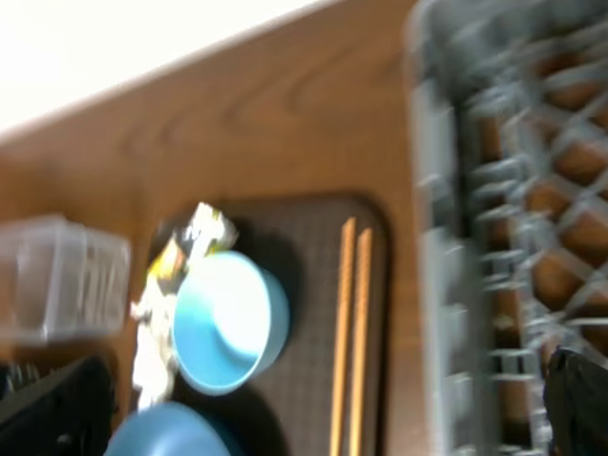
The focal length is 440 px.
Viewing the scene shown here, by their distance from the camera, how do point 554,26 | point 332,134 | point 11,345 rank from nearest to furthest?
point 554,26
point 332,134
point 11,345

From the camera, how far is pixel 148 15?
51.7 centimetres

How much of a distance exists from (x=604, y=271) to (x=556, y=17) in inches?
6.98

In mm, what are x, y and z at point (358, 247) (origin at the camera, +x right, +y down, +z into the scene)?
(48, 17, 386)

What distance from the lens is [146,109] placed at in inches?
24.42

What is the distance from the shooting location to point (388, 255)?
1.219ft

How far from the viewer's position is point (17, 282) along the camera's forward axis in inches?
28.17

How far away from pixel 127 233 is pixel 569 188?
50.8 centimetres

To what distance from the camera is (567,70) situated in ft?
1.005

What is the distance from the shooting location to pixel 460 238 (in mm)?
285

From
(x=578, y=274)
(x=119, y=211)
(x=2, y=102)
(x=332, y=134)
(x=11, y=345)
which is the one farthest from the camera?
(x=2, y=102)

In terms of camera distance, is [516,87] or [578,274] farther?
[516,87]

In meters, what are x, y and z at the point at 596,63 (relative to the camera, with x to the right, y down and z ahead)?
(0.204, -0.115, 0.298)

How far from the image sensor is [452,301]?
0.260m

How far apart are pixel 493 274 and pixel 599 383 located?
250mm

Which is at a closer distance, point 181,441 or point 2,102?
point 181,441

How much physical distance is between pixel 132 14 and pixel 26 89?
31.3cm

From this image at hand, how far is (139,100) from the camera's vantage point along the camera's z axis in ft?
2.080

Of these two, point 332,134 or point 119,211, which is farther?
point 119,211

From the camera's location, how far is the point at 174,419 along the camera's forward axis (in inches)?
17.14

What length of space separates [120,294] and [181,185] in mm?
153

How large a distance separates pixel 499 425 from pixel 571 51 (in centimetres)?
26.7

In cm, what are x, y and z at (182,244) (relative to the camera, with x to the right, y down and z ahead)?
(-13.0, 1.8, 48.3)
